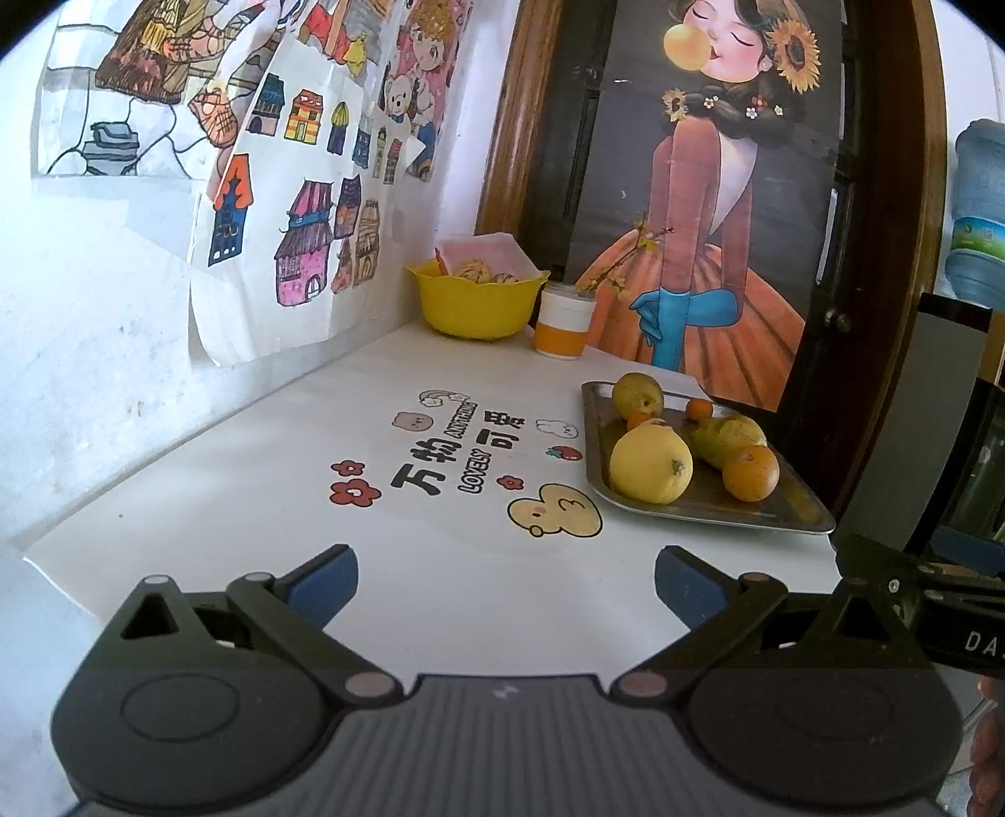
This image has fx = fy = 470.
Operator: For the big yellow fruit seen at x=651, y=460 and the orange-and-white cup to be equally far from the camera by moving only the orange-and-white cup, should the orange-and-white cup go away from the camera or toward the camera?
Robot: toward the camera
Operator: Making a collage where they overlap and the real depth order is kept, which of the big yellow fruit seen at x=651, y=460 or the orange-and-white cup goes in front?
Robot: the big yellow fruit
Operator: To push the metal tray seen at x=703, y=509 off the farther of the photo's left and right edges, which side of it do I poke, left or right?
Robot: right
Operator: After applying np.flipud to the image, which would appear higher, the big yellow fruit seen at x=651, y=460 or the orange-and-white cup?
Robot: the big yellow fruit
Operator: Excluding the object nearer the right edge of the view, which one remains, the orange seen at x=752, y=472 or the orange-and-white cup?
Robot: the orange-and-white cup
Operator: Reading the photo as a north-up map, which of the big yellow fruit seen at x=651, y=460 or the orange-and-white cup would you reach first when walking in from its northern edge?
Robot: the orange-and-white cup
